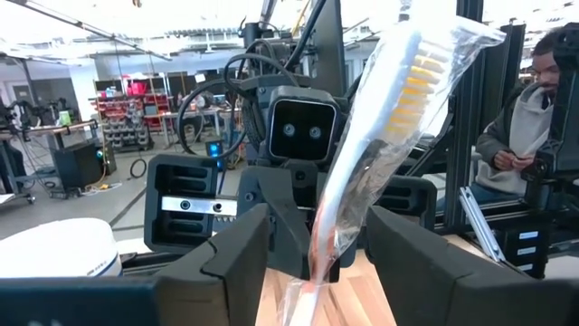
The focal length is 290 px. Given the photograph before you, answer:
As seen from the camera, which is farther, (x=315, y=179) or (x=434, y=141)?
(x=434, y=141)

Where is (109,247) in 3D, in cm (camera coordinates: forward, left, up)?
(27.6, 17.3, -7.8)

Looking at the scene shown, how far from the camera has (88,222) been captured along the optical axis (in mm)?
288

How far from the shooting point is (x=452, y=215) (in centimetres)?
62.0

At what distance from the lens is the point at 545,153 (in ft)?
2.07

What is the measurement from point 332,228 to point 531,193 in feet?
2.62

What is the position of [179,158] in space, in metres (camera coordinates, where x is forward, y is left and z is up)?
(0.195, 0.075, 0.005)

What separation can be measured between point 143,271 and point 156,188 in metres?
0.43

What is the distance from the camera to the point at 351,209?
11.3 cm

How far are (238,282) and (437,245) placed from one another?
0.05m

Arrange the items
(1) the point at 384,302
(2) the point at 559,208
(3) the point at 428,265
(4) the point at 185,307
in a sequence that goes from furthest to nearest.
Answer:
(2) the point at 559,208
(1) the point at 384,302
(3) the point at 428,265
(4) the point at 185,307

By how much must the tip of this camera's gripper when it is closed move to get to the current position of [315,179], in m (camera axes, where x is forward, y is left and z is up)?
(0.095, -0.006, 0.009)

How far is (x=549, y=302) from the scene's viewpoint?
39 millimetres

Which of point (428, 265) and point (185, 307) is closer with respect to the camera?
point (185, 307)

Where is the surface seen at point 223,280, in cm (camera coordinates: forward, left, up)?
(5.8, 1.3, -2.3)

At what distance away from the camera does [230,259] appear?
0.213 feet

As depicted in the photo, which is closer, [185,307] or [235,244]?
[185,307]

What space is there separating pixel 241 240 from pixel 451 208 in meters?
0.65

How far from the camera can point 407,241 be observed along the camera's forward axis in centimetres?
7.5

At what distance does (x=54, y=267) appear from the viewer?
237 millimetres

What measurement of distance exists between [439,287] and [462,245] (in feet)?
2.09

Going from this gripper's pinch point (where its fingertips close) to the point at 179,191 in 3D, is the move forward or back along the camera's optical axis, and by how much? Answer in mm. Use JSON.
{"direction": "forward", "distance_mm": 85}

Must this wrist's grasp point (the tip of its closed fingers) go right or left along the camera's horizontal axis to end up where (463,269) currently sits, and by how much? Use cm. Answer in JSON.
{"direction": "right", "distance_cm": 2.6}

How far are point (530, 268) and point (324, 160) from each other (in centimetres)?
76.6

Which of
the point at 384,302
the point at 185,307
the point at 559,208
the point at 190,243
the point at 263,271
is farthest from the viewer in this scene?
the point at 559,208

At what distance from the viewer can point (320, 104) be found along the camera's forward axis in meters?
0.20

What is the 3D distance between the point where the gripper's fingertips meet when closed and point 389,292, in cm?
3.5
